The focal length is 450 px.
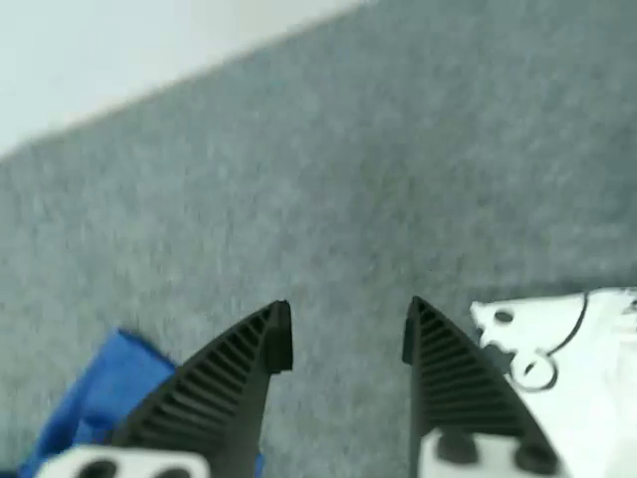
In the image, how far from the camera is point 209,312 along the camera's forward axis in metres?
0.32

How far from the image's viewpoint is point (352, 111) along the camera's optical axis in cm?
36.2

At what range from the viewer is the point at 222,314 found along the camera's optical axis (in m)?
0.32

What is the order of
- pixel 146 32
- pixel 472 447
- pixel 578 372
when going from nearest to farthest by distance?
pixel 472 447, pixel 578 372, pixel 146 32

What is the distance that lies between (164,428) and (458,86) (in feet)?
1.13

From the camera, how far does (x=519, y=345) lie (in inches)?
11.35

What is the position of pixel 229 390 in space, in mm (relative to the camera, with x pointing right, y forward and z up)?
(-19, 96, -32)

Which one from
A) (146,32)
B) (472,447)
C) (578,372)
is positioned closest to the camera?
(472,447)

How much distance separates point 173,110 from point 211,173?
0.07 m

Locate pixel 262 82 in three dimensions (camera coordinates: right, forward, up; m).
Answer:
(-0.046, 0.379, 0.133)

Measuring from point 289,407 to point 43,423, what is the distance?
0.17 meters

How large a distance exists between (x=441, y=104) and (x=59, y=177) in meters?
0.32

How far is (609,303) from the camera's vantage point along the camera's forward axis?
28.7 centimetres

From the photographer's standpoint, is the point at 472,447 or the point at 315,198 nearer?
the point at 472,447

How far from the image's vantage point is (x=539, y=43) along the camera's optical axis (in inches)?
14.18

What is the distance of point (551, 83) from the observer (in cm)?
34.7

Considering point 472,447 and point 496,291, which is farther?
point 496,291

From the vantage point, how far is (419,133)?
0.35m

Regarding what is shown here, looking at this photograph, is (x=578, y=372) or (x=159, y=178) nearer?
(x=578, y=372)

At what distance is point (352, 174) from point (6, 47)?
0.25 meters

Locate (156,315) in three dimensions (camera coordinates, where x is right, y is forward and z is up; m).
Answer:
(-0.116, 0.328, -0.055)

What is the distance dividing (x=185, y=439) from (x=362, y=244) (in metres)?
0.25

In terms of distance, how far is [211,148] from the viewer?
365mm
